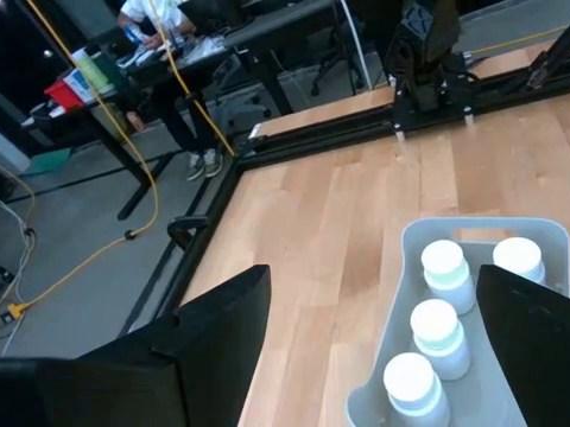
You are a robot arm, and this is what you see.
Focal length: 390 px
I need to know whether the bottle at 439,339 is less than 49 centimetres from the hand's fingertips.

yes

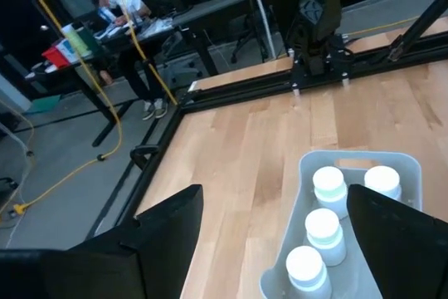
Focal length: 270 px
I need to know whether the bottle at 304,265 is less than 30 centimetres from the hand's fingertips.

yes

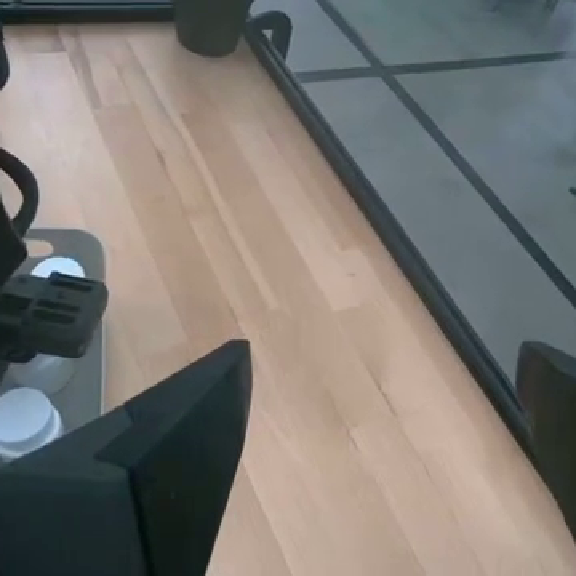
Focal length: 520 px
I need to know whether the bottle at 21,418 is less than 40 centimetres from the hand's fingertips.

yes

